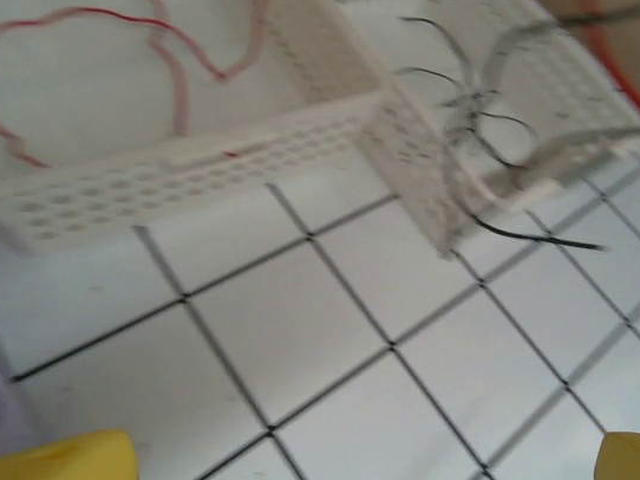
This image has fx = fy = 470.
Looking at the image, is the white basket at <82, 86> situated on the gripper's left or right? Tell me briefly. Looks like left.
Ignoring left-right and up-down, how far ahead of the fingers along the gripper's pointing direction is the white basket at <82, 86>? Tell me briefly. Roughly 301 mm ahead of the tips.
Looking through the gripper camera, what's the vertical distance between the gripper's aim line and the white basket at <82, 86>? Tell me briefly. It's 51 mm up.
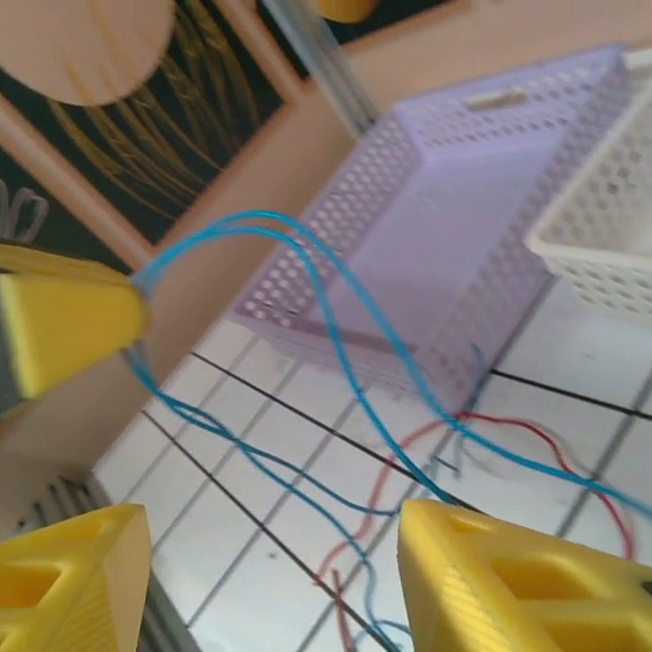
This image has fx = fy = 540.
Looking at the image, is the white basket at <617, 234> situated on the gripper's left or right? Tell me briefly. Looks like right.
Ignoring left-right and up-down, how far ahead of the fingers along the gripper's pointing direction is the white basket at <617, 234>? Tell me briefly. Roughly 313 mm ahead of the tips.
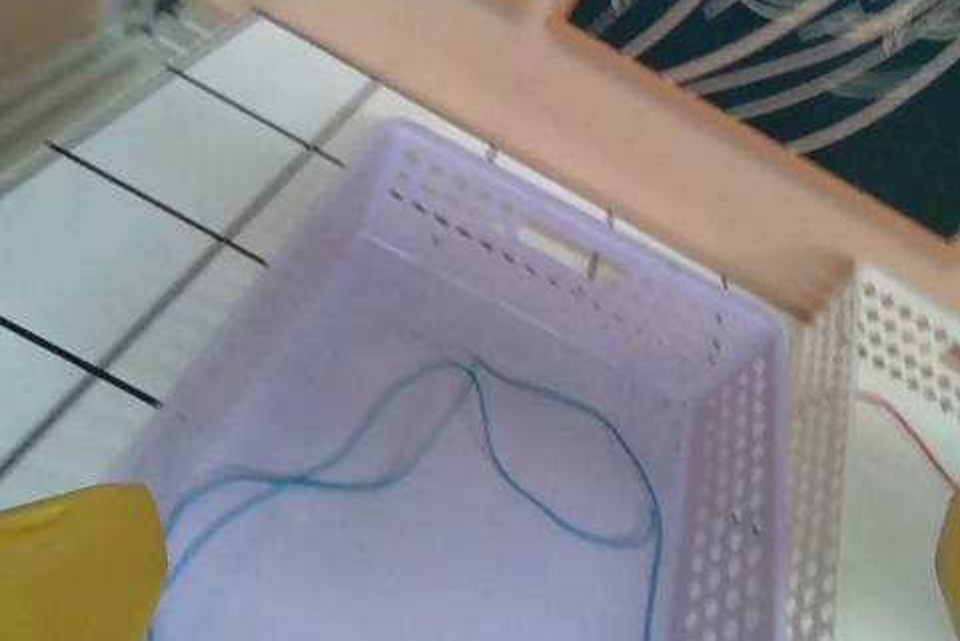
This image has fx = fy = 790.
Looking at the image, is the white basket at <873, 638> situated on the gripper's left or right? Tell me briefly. Looks like right.
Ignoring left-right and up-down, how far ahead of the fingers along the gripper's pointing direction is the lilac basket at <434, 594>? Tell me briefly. Roughly 172 mm ahead of the tips.
